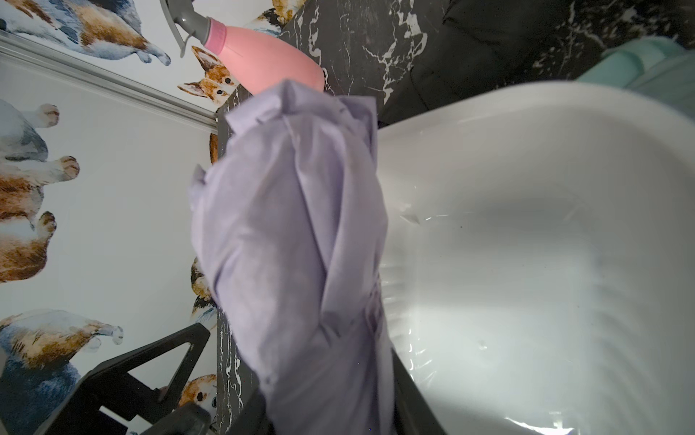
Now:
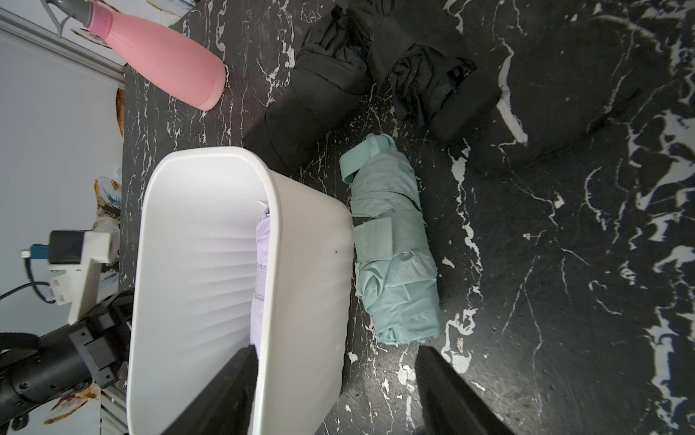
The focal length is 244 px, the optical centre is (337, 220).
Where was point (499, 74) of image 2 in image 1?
out of view
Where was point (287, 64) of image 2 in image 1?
[407, 34]
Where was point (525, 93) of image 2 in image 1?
out of view
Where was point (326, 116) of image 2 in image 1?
[516, 48]
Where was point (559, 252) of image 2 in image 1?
out of view
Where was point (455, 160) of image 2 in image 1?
out of view
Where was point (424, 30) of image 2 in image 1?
out of view
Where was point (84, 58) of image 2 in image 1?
[185, 110]
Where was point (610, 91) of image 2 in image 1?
out of view
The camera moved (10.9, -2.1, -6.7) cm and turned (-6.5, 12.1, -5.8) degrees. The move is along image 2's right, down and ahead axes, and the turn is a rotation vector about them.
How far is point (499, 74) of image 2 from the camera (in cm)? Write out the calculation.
In image 1: out of view, so can't triangulate
Depth by eye ≈ 20.1 cm
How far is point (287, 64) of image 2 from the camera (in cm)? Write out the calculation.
In image 1: (407, 34)
Lens distortion: small, but non-square pixels can throw off triangulation
Depth by eye ≈ 32.5 cm
